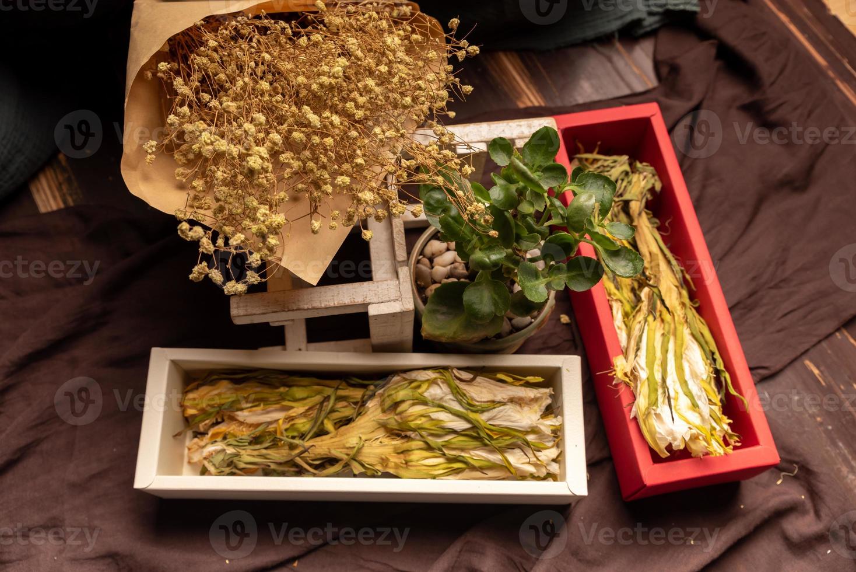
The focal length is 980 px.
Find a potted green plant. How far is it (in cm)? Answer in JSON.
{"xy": [513, 248], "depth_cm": 57.9}
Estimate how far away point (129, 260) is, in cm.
72.6
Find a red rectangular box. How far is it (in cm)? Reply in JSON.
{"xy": [712, 308], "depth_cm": 69.0}
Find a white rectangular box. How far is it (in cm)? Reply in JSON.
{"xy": [192, 485], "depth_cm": 61.7}
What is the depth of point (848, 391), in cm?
75.1
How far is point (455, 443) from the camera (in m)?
0.649
